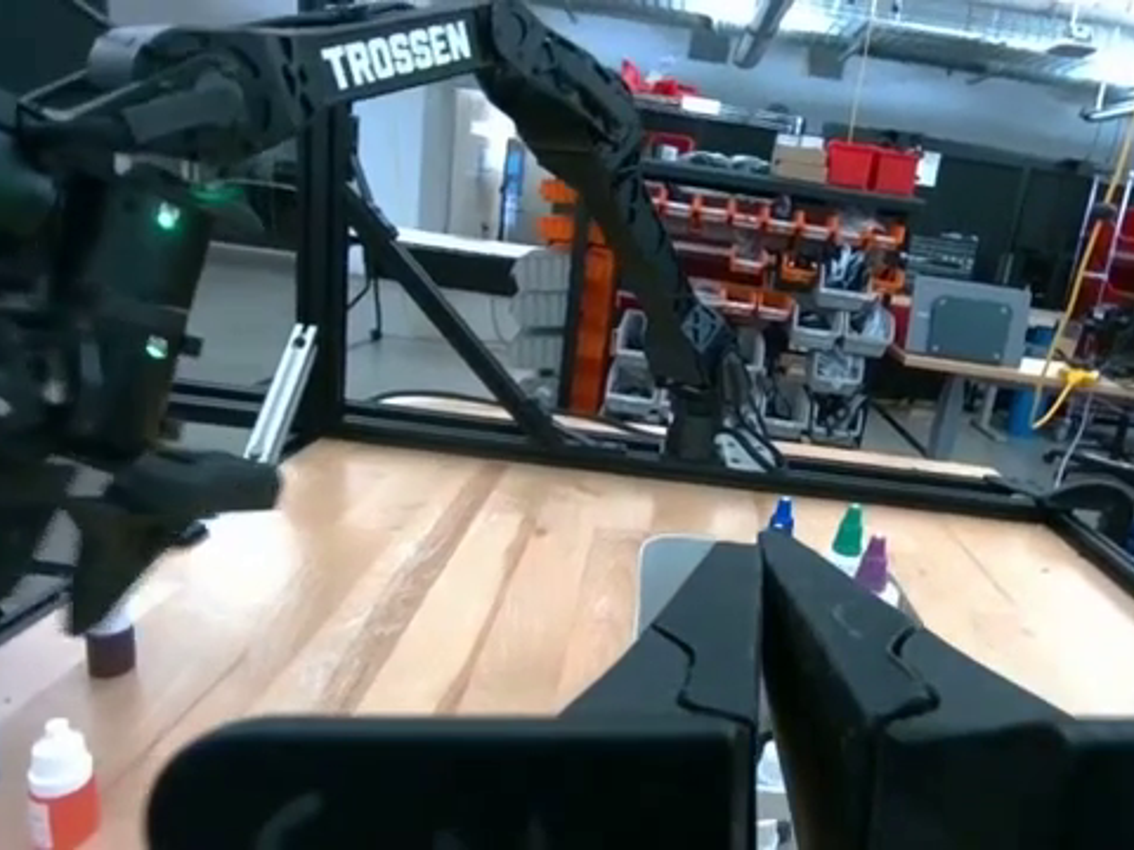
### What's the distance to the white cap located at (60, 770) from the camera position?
27.1 centimetres

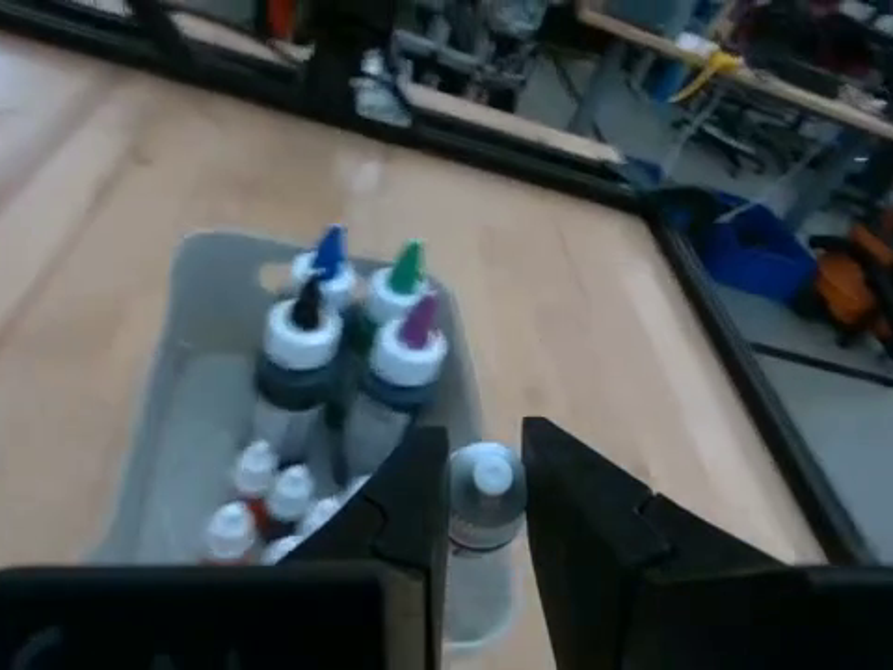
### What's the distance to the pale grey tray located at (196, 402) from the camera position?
31.2 centimetres

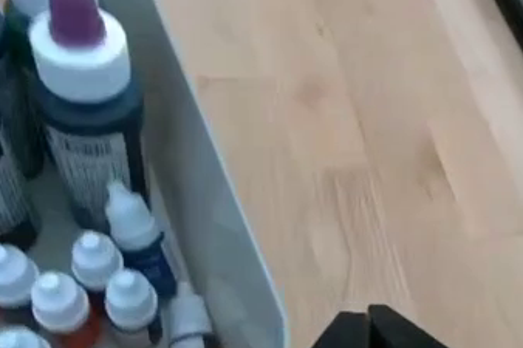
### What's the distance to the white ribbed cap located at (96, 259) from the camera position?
17.5 centimetres

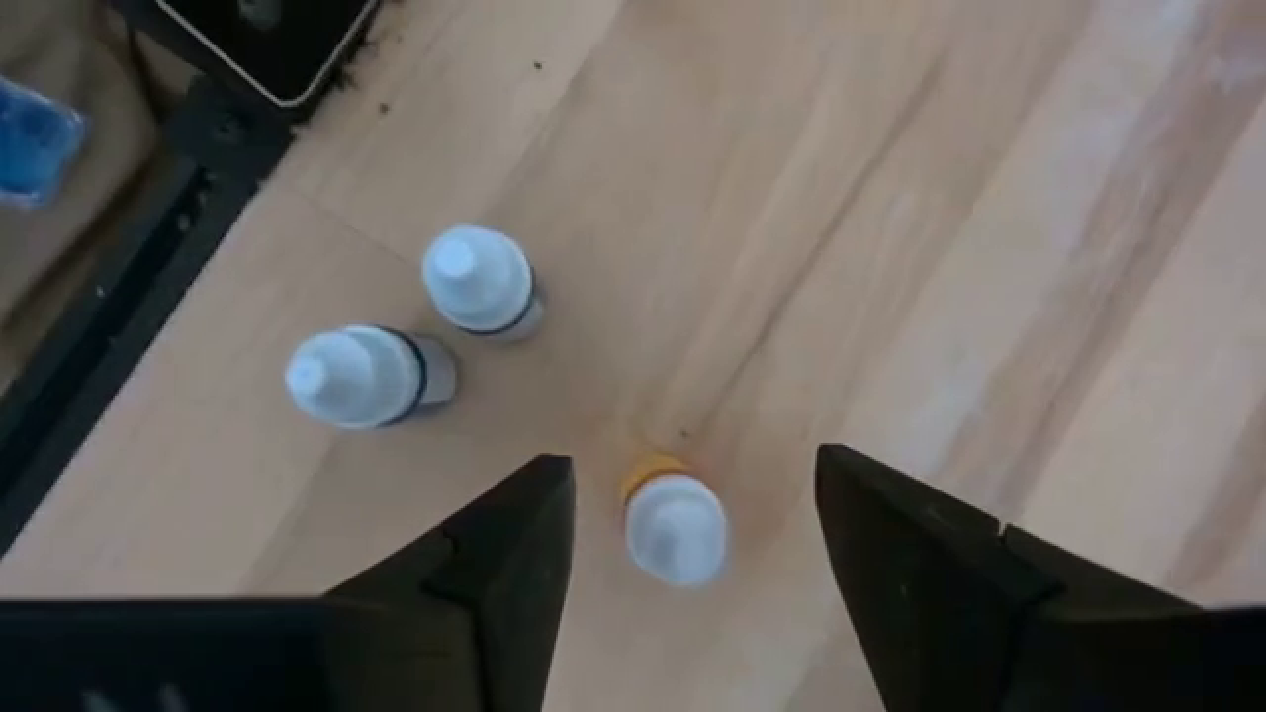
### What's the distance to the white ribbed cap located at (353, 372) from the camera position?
9.6 centimetres

